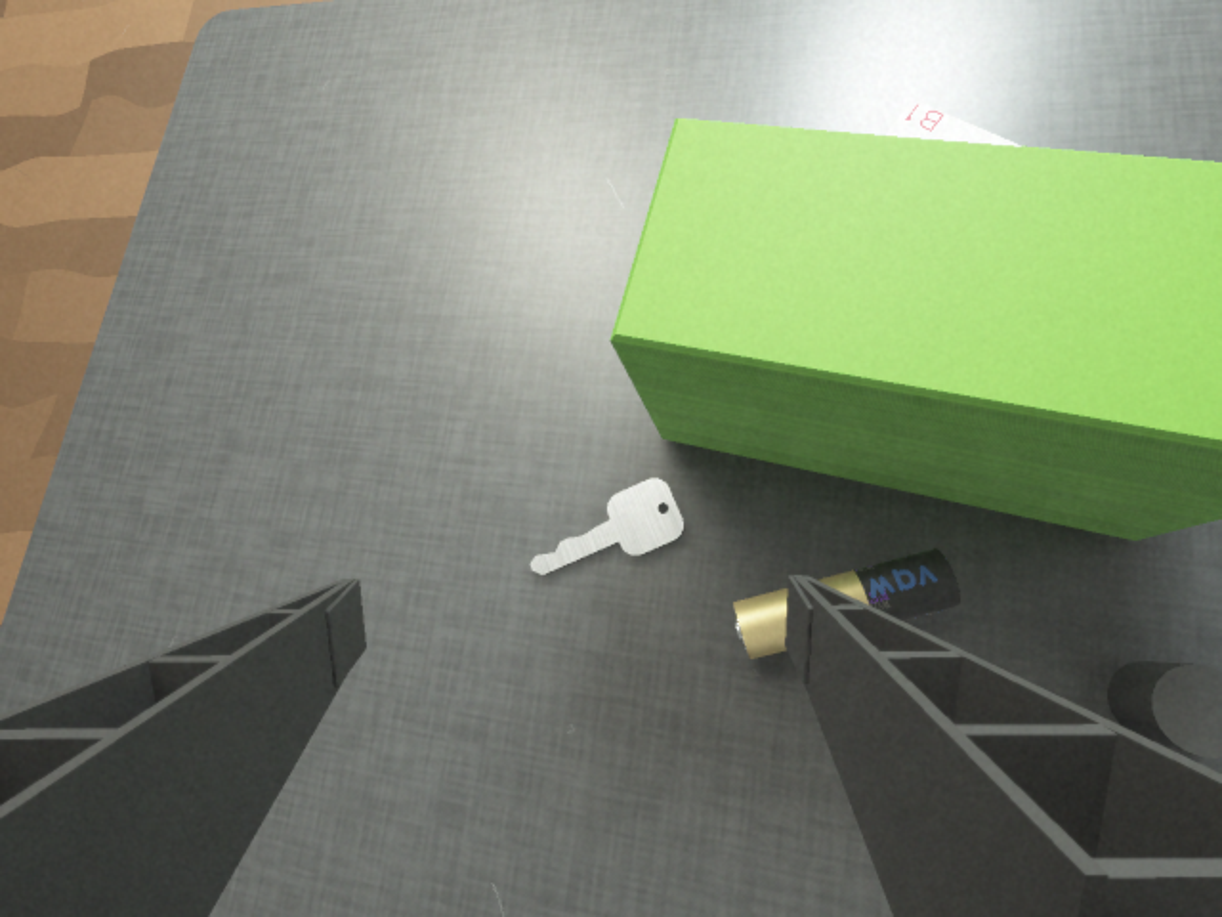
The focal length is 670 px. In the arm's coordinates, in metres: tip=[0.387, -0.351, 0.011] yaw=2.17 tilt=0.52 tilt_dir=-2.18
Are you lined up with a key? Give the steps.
Key: pixel (623, 528)
Going straight down, the gripper lands at: (652, 620)
Gap right in the image ≈ -0.009 m
Gap up in the image ≈ 0.033 m
Image right, in the arm's axes = (cos(yaw), sin(yaw)) = (cos(2.17), sin(2.17)) = (-0.564, 0.826)
Image up, in the arm's axes = (-sin(yaw), cos(yaw)) = (-0.826, -0.564)
Move = gap right × image right + gap up × image up = -0.009 × (-0.564, 0.826) + 0.033 × (-0.826, -0.564) = (-0.022, -0.026) m
New position = tip + move = (0.387, -0.351) + (-0.022, -0.026) = (0.365, -0.377) m
Length of the move = √((-0.022)² + (-0.026)²) = 0.034 m
Lined up (within 0.02 m)? 0.034 ≥ 0.02, so no
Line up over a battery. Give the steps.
Battery: pixel (873, 585)
Going straight down, the gripper lands at: (652, 620)
Gap right in the image ≈ 0.071 m
Gap up in the image ≈ 0.010 m
Image right, in the arm's axes = (cos(yaw), sin(yaw)) = (cos(2.17), sin(2.17)) = (-0.564, 0.826)
Image up, in the arm's axes = (-sin(yaw), cos(yaw)) = (-0.826, -0.564)
Move = gap right × image right + gap up × image up = 0.071 × (-0.564, 0.826) + 0.010 × (-0.826, -0.564) = (-0.048, 0.053) m
New position = tip + move = (0.387, -0.351) + (-0.048, 0.053) = (0.339, -0.298) m
Length of the move = √((-0.048)² + 0.053²) = 0.072 m
Lined up already (within 0.02 m)? 0.072 ≥ 0.02, so no
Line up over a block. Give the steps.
Block: pixel (940, 319)
Going straight down, the gripper lands at: (652, 620)
Gap right in the image ≈ 0.078 m
Gap up in the image ≈ 0.062 m
Image right, in the arm's axes = (cos(yaw), sin(yaw)) = (cos(2.17), sin(2.17)) = (-0.564, 0.826)
Image up, in the arm's axes = (-sin(yaw), cos(yaw)) = (-0.826, -0.564)
Move = gap right × image right + gap up × image up = 0.078 × (-0.564, 0.826) + 0.062 × (-0.826, -0.564) = (-0.095, 0.029) m
New position = tip + move = (0.387, -0.351) + (-0.095, 0.029) = (0.292, -0.322) m
Length of the move = √((-0.095)² + 0.029²) = 0.099 m
Lined up already (within 0.02 m)? 0.099 ≥ 0.02, so no
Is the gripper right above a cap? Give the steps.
Cap: pixel (1171, 705)
Going straight down, the gripper lands at: (652, 620)
Gap right in the image ≈ 0.139 m
Gap up in the image ≈ -0.023 m
Image right, in the arm's axes = (cos(yaw), sin(yaw)) = (cos(2.17), sin(2.17)) = (-0.564, 0.826)
Image up, in the arm's axes = (-sin(yaw), cos(yaw)) = (-0.826, -0.564)
Move = gap right × image right + gap up × image up = 0.139 × (-0.564, 0.826) + (-0.023) × (-0.826, -0.564) = (-0.059, 0.128) m
New position = tip + move = (0.387, -0.351) + (-0.059, 0.128) = (0.328, -0.223) m
Length of the move = √((-0.059)² + 0.128²) = 0.141 m
Lined up (within 0.02 m)? 0.141 ≥ 0.02, so no
